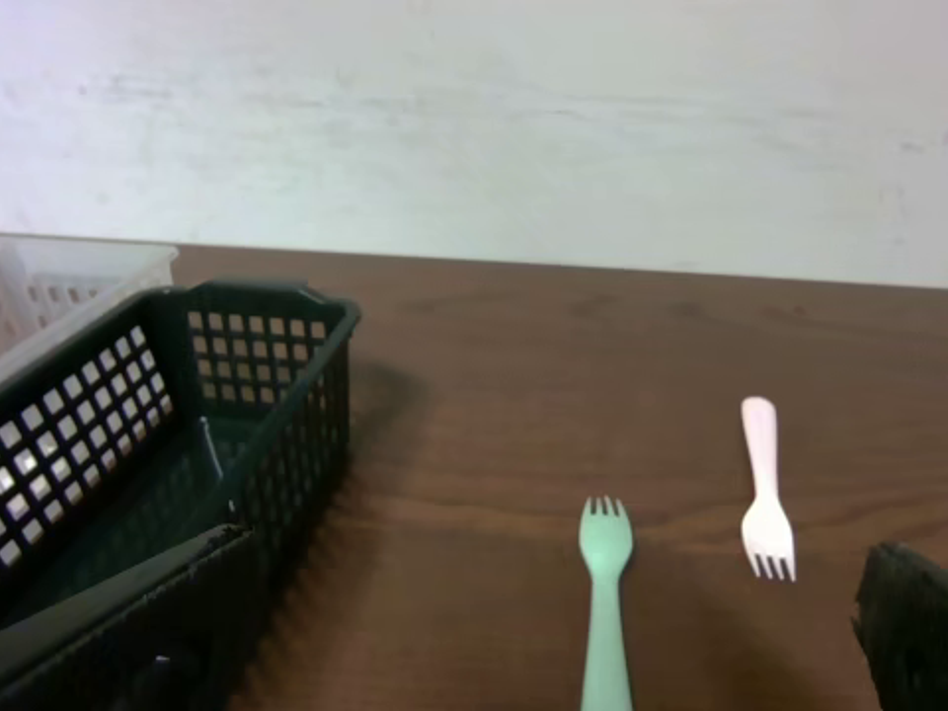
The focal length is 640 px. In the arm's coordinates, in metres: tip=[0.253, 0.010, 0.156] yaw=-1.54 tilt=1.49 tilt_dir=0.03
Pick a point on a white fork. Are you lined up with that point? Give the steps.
White fork: pixel (765, 484)
Where the gripper would land, going straight down: below the picture
Gap right in the picture ≈ 0.115 m
Gap up in the picture ≈ 0.211 m
Picture right, in the arm's axes = (cos(yaw), sin(yaw)) = (cos(-1.54), sin(-1.54)) = (0.031, -1.000)
Picture up, in the arm's axes = (-sin(yaw), cos(yaw)) = (1.000, 0.031)
Move = gap right × picture right + gap up × picture up = 0.115 × (0.031, -1.000) + 0.211 × (1.000, 0.031) = (0.215, -0.108) m
New position = tip + move = (0.253, 0.010) + (0.215, -0.108) = (0.468, -0.098) m
Length of the move = √(0.215² + (-0.108)²) = 0.241 m
Lined up (within 0.02 m)? 0.241 ≥ 0.02, so no
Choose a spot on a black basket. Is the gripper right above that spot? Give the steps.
Black basket: pixel (107, 492)
Where the gripper would land, going straight down: below the picture
Gap right in the picture ≈ -0.229 m
Gap up in the picture ≈ 0.178 m
Picture right, in the arm's axes = (cos(yaw), sin(yaw)) = (cos(-1.54), sin(-1.54)) = (0.031, -1.000)
Picture up, in the arm's axes = (-sin(yaw), cos(yaw)) = (1.000, 0.031)
Move = gap right × picture right + gap up × picture up = -0.229 × (0.031, -1.000) + 0.178 × (1.000, 0.031) = (0.171, 0.235) m
New position = tip + move = (0.253, 0.010) + (0.171, 0.235) = (0.424, 0.245) m
Length of the move = √(0.171² + 0.235²) = 0.291 m
Lined up (within 0.02 m)? 0.291 ≥ 0.02, so no
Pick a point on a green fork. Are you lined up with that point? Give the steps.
Green fork: pixel (603, 591)
Where the gripper would land, going straight down: below the picture
Gap right in the picture ≈ 0.019 m
Gap up in the picture ≈ 0.137 m
Picture right, in the arm's axes = (cos(yaw), sin(yaw)) = (cos(-1.54), sin(-1.54)) = (0.031, -1.000)
Picture up, in the arm's axes = (-sin(yaw), cos(yaw)) = (1.000, 0.031)
Move = gap right × picture right + gap up × picture up = 0.019 × (0.031, -1.000) + 0.137 × (1.000, 0.031) = (0.138, -0.015) m
New position = tip + move = (0.253, 0.010) + (0.138, -0.015) = (0.391, -0.005) m
Length of the move = √(0.138² + (-0.015)²) = 0.139 m
Lined up (within 0.02 m)? 0.139 ≥ 0.02, so no
